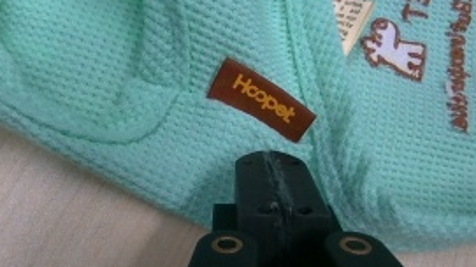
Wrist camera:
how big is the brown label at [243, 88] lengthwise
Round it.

Roughly 3cm.

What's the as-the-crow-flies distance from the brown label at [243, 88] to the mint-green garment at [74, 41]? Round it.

Roughly 5cm.

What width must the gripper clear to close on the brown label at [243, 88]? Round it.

Roughly 1cm.

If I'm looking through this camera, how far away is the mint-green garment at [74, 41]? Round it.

Roughly 12cm.

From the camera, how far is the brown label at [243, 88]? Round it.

Roughly 12cm.

